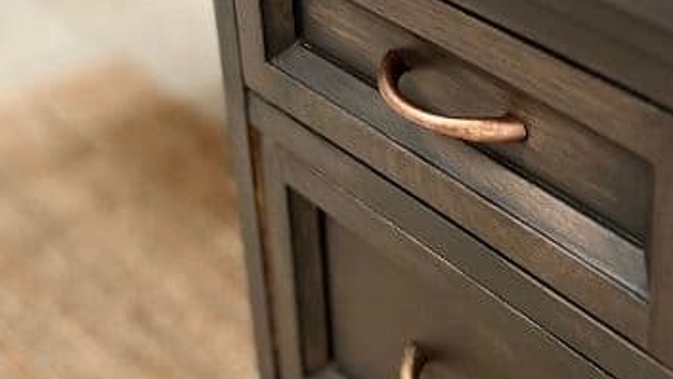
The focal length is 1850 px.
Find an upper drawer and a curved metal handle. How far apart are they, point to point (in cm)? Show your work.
Upper drawer: pixel (461, 77), depth ≈ 111.2 cm
Curved metal handle: pixel (444, 123), depth ≈ 109.6 cm
Offset in the image plane ≈ 2.7 cm
Depth offset = 111.2 − 109.6 = 1.6 cm
Straight-line distance = √(offset in the image plane² + depth offset²) = √(2.7² + 1.6²) = 3.1 cm
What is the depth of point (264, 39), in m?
1.236
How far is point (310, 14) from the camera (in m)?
1.215
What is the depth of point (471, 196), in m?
1.127
